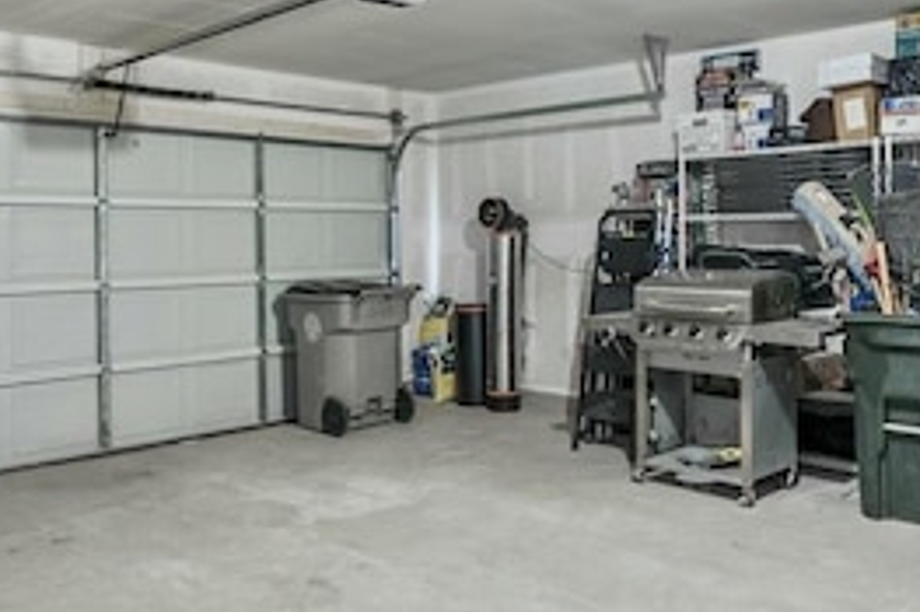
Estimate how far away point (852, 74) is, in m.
5.174
